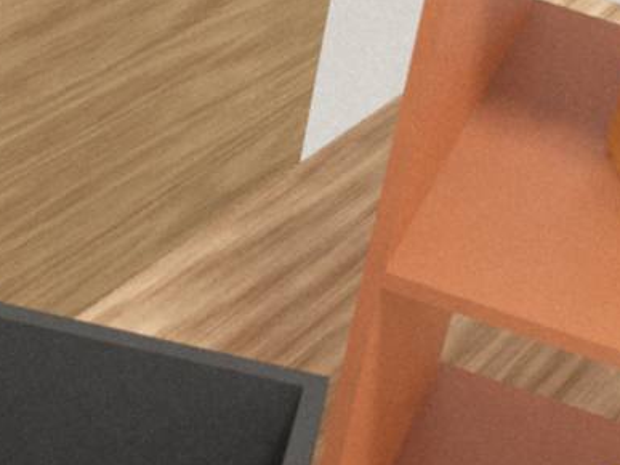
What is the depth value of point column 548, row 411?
809 mm
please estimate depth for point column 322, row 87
2769 mm
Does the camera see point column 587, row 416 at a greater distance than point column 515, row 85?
yep
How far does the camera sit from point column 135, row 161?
1199 mm
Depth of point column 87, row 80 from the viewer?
1102 mm
